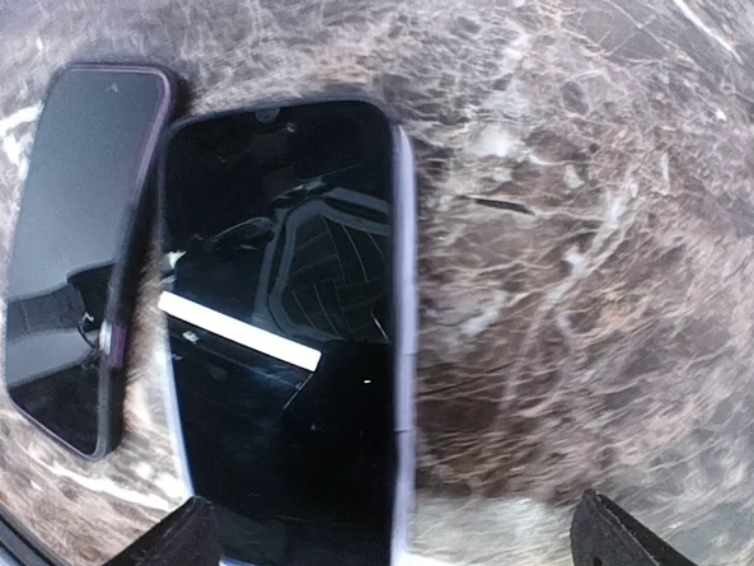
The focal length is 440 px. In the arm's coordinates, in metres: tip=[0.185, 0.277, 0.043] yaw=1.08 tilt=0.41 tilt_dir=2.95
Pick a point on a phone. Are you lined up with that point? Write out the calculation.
Phone: at (83, 225)
Spot straight below the gripper: (406, 487)
Gap right in the picture ≈ -0.111 m
Gap up in the picture ≈ 0.079 m
Picture right, in the arm's axes = (cos(yaw), sin(yaw)) = (cos(1.08), sin(1.08)) = (0.471, 0.882)
Picture up, in the arm's axes = (-sin(yaw), cos(yaw)) = (-0.882, 0.471)
Move = gap right * picture right + gap up * picture up = -0.111 * (0.471, 0.882) + 0.079 * (-0.882, 0.471) = (-0.122, -0.061) m
Goal = tip + move = (0.185, 0.277) + (-0.122, -0.061) = (0.063, 0.216) m
Distance to move = sqrt((-0.122)^2 + (-0.061)^2) = 0.136 m
Lined up (within 0.02 m)? 0.136 >= 0.02, so no
